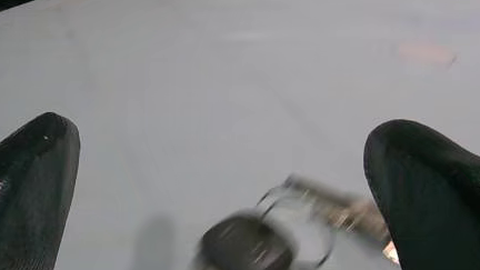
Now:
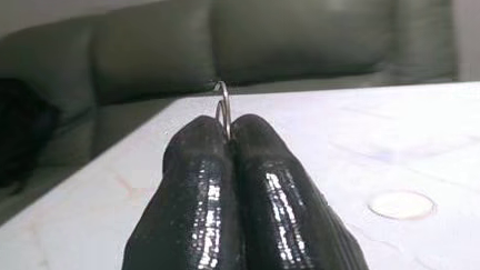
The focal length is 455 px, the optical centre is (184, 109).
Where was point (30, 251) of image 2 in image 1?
[57, 25]
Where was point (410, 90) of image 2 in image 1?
out of view
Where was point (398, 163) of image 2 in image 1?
[430, 27]
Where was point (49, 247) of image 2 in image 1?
[76, 25]
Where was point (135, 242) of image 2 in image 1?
on the gripper
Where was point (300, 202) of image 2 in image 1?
on the gripper
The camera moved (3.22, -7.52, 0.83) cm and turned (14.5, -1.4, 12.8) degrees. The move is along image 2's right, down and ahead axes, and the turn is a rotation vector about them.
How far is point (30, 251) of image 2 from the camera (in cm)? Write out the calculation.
Match in image 1: (57, 25)
Lens distortion: small
Without the rotation = (57, 25) rotated by (-14.5, 1.4, -12.8) degrees = (67, 169)
Disparity in y = 169 - 251 = -82 px
Pixels from centre = 169 - 109 = 60 px
Depth = (focal length * move down - pixels from centre * move ahead) / disparity = (455 * (-7.52) - 60 * 0.83) / (-82) = (-3421.6 - 49.8) / (-82) = -3471.4 / (-82) = 42.3 cm
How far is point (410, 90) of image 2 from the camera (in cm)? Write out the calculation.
Match in image 1: out of view, so can't triangulate
Estimated depth: about 75.9 cm
